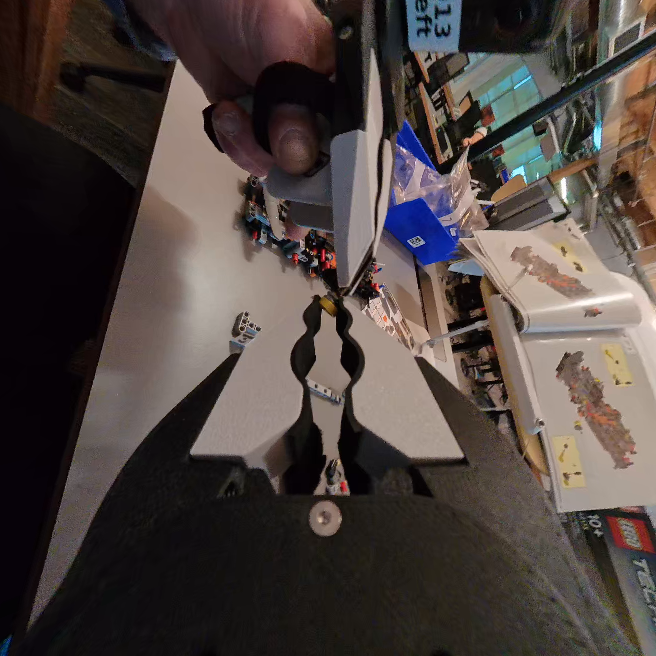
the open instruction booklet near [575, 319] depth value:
419 mm
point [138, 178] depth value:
989 mm
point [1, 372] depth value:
163 mm
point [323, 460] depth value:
298 mm
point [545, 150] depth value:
1949 mm
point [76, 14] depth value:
981 mm
